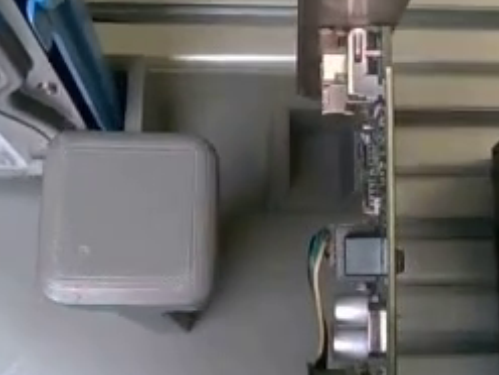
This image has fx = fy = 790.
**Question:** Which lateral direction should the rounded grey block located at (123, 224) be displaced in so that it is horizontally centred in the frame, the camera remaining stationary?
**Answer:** right

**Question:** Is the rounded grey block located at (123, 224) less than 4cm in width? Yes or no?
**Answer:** yes

